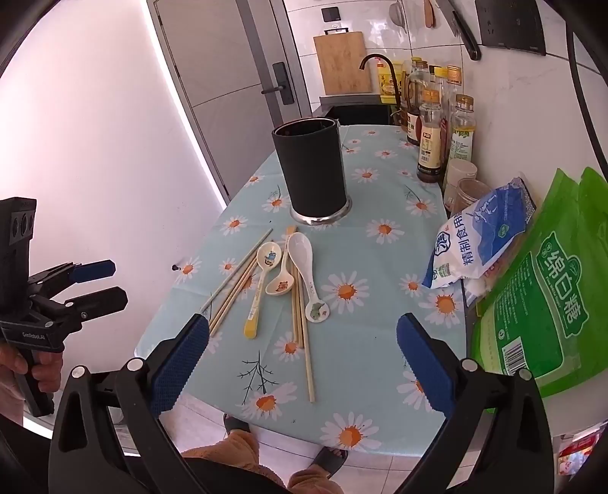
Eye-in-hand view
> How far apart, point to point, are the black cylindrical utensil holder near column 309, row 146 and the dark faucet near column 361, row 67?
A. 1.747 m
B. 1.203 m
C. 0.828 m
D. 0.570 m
C
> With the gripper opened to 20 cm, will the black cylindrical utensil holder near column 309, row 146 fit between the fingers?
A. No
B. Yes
B
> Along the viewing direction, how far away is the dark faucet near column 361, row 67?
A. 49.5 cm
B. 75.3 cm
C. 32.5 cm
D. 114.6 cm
B
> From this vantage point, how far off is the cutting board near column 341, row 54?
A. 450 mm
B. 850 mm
B
